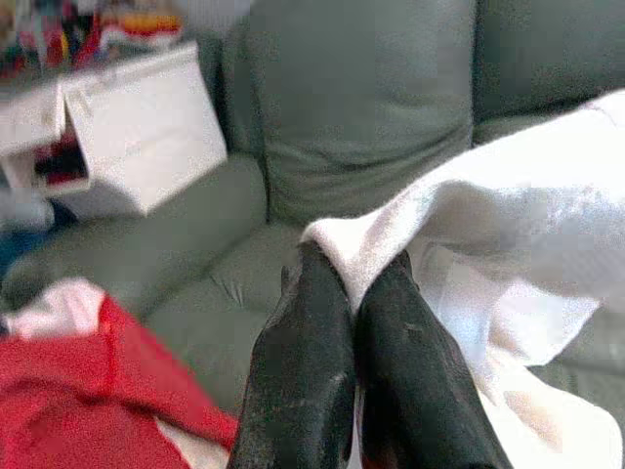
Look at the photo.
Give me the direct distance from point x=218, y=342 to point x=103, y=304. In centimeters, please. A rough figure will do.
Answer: about 26 centimeters
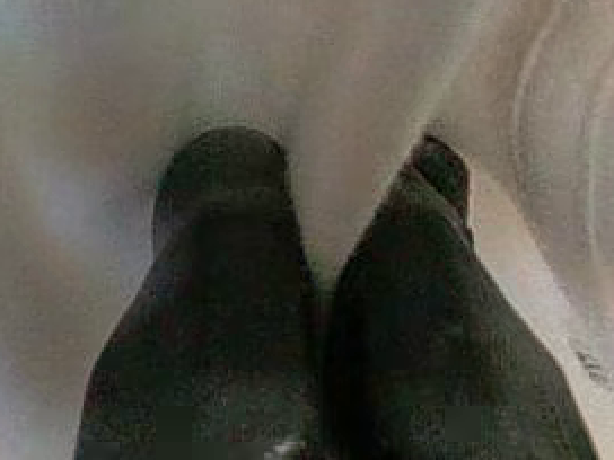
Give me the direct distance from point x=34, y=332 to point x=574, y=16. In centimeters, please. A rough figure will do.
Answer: about 6 centimeters
